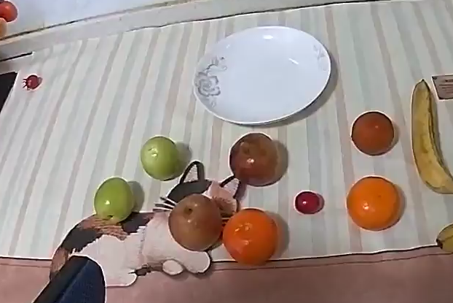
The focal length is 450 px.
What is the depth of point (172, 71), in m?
0.746
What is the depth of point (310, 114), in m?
0.651
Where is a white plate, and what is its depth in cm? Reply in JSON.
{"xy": [263, 74], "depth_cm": 70.3}
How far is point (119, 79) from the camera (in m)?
0.750
